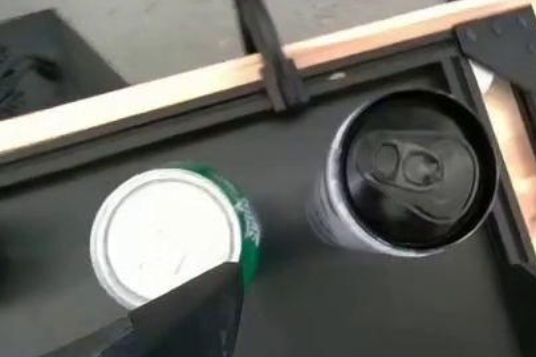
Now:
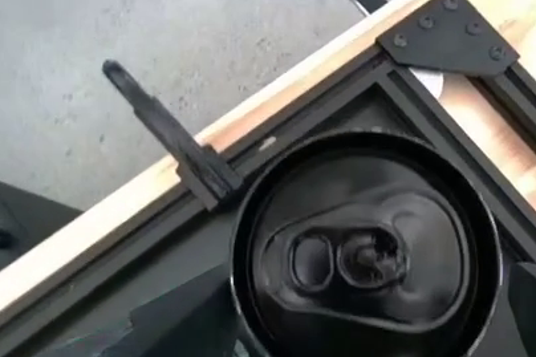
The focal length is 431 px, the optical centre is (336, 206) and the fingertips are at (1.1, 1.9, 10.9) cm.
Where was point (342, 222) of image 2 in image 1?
[412, 142]
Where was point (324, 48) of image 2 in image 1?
[404, 15]
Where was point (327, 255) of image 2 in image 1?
[396, 160]
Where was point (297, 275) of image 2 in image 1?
[375, 165]
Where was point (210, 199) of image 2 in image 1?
[280, 103]
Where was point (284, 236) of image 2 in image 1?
[375, 138]
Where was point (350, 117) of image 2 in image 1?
[407, 81]
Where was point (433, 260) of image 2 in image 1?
[455, 187]
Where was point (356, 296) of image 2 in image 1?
[404, 190]
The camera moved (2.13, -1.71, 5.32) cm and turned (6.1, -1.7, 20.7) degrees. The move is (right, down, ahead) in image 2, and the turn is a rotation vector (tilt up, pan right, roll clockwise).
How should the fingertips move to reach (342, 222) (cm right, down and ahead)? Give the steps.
Same point in image 1: (412, 142)
Lens distortion: small
With the camera's turn undone = (412, 142) rotated by (-6.1, 1.7, -20.7) degrees = (405, 162)
Shift in x = 405 - 342 = 63 px
Pixels from centre = 405 - 336 = 69 px
Depth = (focal length × move right - pixels from centre × move ahead) / shift = (431 × 2.13 - 69 × 5.32) / 63 = (918.03 - 367.08) / 63 = 550.95 / 63 = 8.7 cm
Right of the camera = (x - centre x) × depth / focal length = (342 - 336) × 8.7 / 431 = 0.1 cm
Down from the camera = (y - centre y) × depth / focal length = (222 - 206) × 8.7 / 431 = 0.3 cm
From the fingertips = (right, down, depth) - fingertips = (0.1, 0.3, 8.7) - (1.1, 1.9, 10.9) = (-1.0, -1.6, -2.2) cm
Would the fingertips close on that exact spot? no
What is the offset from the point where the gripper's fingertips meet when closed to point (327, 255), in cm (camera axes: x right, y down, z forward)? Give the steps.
Same point in image 1: (396, 160)
Lens distortion: small
With the camera's turn undone = (396, 160) rotated by (-6.1, 1.7, -20.7) degrees = (396, 185)
Shift in y = 185 - 255 = -70 px
Pixels from centre = 185 - 206 = -21 px
Depth = (focal length × move down - pixels from centre × move ahead) / shift = (431 × (-1.71) - (-21) × 5.32) / (-70) = (-737.01 - (-111.72)) / (-70) = -625.29 / (-70) = 8.9 cm
Right of the camera = (x - centre x) × depth / focal length = (327 - 336) × 8.9 / 431 = -0.2 cm
Down from the camera = (y - centre y) × depth / focal length = (255 - 206) × 8.9 / 431 = 1.0 cm
From the fingertips = (right, down, depth) - fingertips = (-0.2, 1.0, 8.9) - (1.1, 1.9, 10.9) = (-1.3, -0.9, -2.0) cm
Would the fingertips close on that exact spot? maybe
